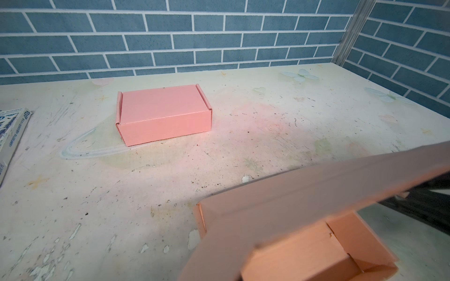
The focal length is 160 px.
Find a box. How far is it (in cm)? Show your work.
Pixel: (163, 113)
Opposite edges: (116, 119), (211, 110)
Span in pixels = √((211 - 116)² + (119 - 110)²) = 95 px
Actual span ≈ 15.2 cm
Distance from the camera = focal length × actual span / span in pixels = 160 × 15.2 / 95 = 25.6 cm
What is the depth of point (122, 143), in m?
0.274
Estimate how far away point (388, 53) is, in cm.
52.0
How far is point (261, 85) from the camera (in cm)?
45.4
